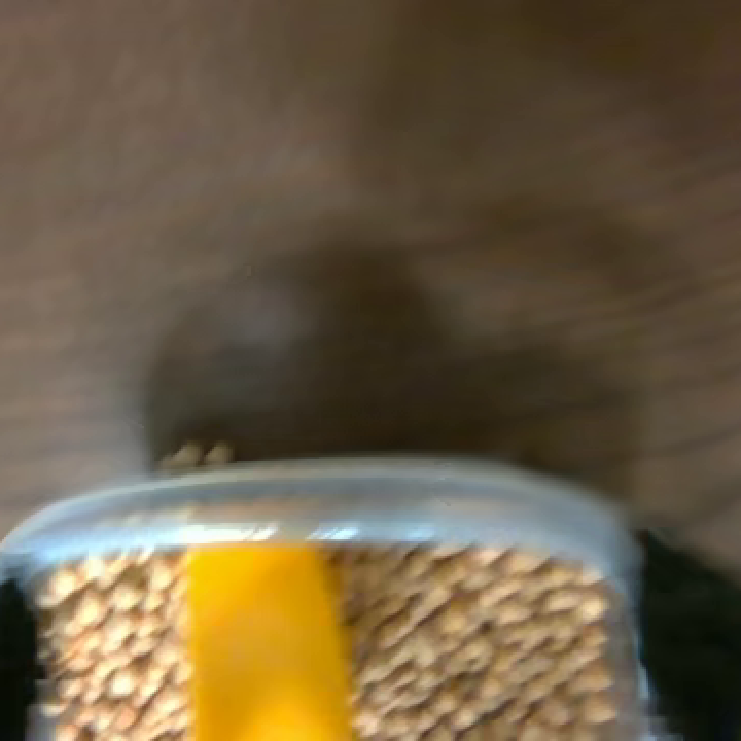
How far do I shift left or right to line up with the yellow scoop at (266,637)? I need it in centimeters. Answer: 0.9 cm left
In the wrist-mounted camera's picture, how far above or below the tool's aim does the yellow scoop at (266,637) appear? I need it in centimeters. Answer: 3.6 cm down
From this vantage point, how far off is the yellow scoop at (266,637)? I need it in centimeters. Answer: 13.7 cm
